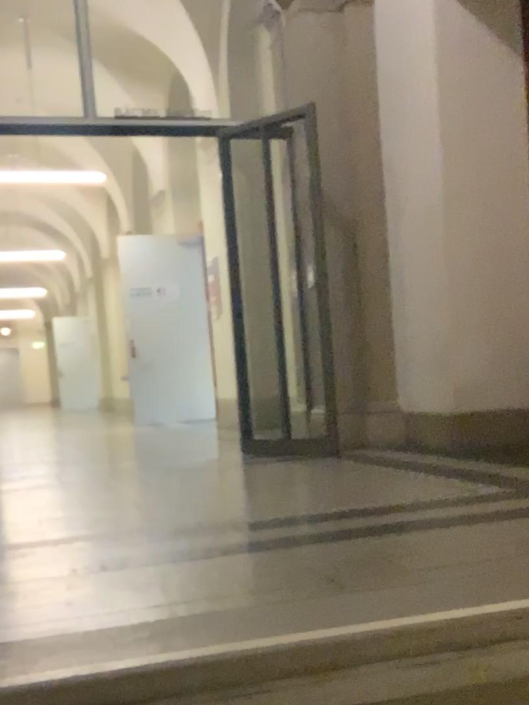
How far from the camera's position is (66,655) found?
6.32ft

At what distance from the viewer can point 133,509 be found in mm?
3837

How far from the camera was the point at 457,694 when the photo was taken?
1968 mm

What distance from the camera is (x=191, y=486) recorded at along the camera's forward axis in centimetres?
434

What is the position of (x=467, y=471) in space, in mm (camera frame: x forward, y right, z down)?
(4205, 834, 489)

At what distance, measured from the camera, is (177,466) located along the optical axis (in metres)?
4.94

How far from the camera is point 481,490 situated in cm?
366

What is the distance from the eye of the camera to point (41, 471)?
5038mm

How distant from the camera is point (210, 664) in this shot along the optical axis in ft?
6.12

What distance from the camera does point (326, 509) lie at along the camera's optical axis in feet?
11.5

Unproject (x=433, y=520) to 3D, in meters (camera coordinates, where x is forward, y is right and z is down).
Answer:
(3.15, 0.52, 0.52)
